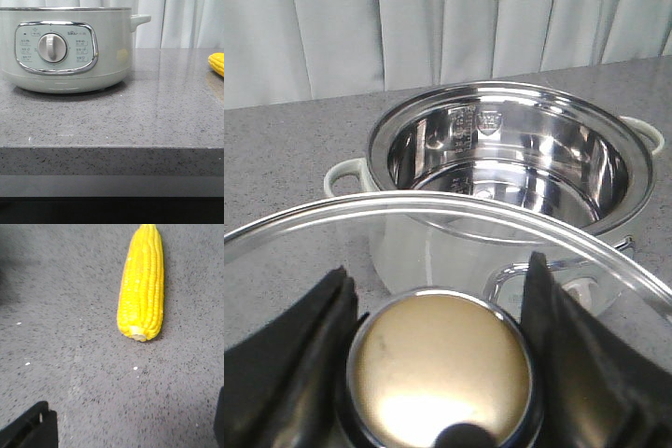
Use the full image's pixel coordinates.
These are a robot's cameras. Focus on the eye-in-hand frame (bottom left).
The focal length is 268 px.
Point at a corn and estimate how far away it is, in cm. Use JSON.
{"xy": [141, 283], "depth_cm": 30.0}
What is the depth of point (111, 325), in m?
0.333
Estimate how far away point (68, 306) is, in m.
0.351
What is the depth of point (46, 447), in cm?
10.4
